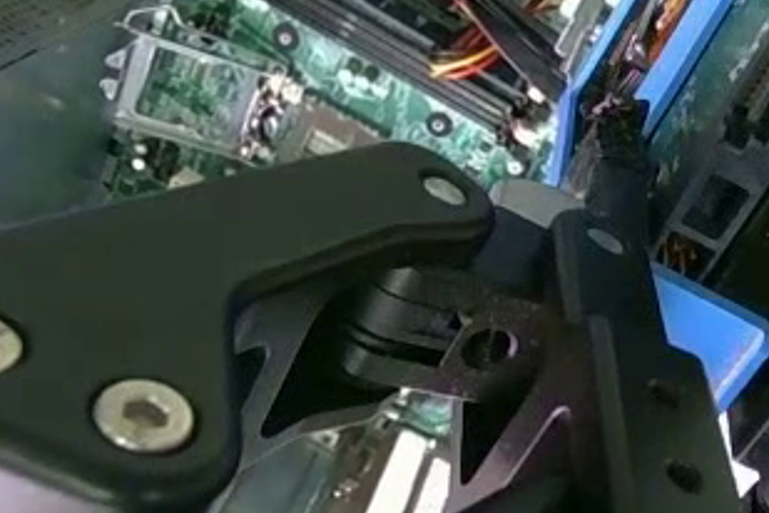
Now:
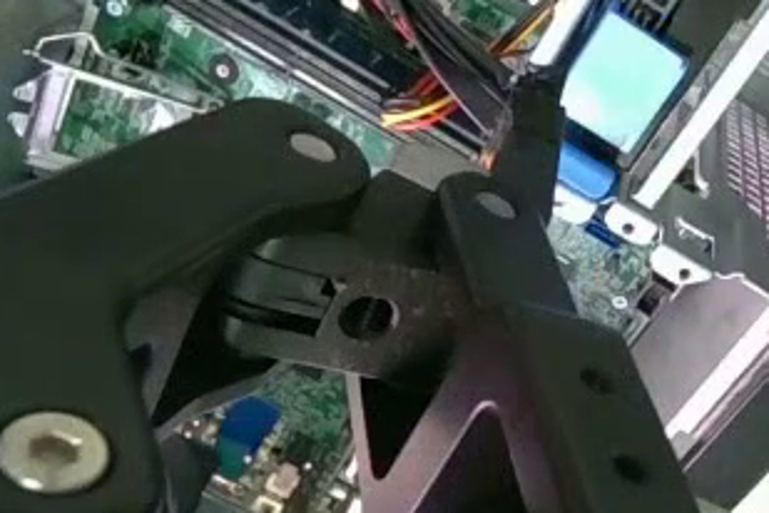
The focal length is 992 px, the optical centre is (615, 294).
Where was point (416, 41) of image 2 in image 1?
[461, 0]
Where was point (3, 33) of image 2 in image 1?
[98, 7]
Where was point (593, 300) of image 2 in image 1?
hidden
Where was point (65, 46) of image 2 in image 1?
[147, 19]
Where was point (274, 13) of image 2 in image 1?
out of view
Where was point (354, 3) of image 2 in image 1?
out of view
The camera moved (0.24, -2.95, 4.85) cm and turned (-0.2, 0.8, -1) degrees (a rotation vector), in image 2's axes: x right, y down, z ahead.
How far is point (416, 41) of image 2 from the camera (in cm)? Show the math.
Match in image 1: (461, 0)
Lens distortion: small
Without the rotation = (461, 0) rotated by (0.2, -0.8, 1) degrees = (452, -7)
Shift in y = -7 − 41 = -48 px
Pixels from centre = -7 − 294 = -301 px
Depth = (focal length × move down − pixels from centre × move ahead) / shift = (992 × (-2.95) − (-301) × 4.85) / (-48) = (-2926.4 − (-1459.85)) / (-48) = -1466.55 / (-48) = 30.6 cm
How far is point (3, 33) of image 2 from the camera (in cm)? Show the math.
Match in image 1: (98, 7)
Lens distortion: too large to triangulate
Estimated depth ≈ 34.3 cm
